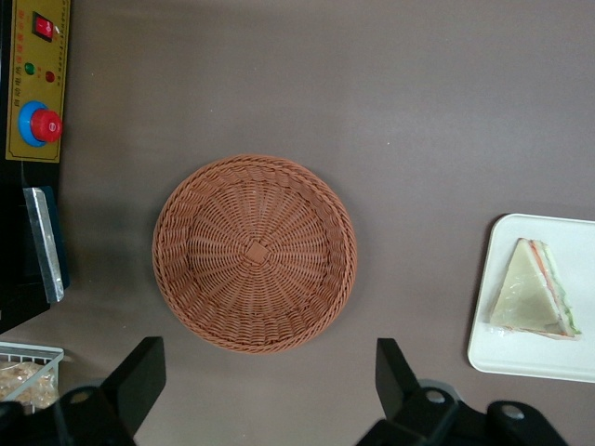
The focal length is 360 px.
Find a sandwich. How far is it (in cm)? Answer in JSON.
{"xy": [532, 304], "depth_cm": 54.4}
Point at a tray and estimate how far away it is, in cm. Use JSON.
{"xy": [498, 350], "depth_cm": 59.0}
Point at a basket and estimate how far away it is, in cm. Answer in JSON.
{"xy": [255, 257], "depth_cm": 55.9}
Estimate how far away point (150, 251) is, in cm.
57.2
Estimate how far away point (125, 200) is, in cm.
55.9
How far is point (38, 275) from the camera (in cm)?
51.6
